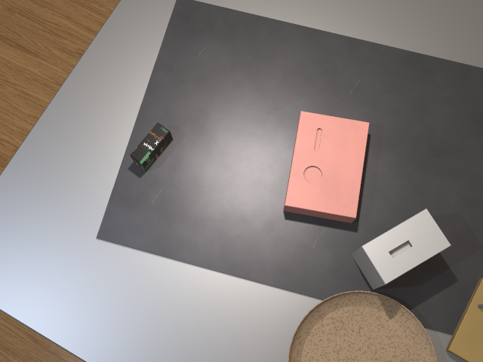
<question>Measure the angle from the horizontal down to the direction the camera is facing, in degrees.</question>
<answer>75 degrees</answer>
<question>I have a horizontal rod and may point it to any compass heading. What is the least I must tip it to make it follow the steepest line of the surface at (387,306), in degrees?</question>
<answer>36 degrees</answer>
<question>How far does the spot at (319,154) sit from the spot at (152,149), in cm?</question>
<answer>20.2 cm</answer>
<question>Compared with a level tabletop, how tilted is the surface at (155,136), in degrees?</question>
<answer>0 degrees</answer>
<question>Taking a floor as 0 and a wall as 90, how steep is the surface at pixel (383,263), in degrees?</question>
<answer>0 degrees</answer>
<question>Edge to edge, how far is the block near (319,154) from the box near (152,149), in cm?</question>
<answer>15.2 cm</answer>
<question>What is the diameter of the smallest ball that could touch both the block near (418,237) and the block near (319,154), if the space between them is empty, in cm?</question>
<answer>3.2 cm</answer>
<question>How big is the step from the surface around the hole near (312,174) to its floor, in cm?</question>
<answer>0.3 cm</answer>
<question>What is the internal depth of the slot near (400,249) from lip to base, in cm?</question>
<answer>0.7 cm</answer>
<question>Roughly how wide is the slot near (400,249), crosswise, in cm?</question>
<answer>0.8 cm</answer>
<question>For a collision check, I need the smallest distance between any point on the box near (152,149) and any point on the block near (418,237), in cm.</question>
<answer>26.3 cm</answer>
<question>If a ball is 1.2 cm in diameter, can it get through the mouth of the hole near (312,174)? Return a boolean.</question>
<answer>true</answer>
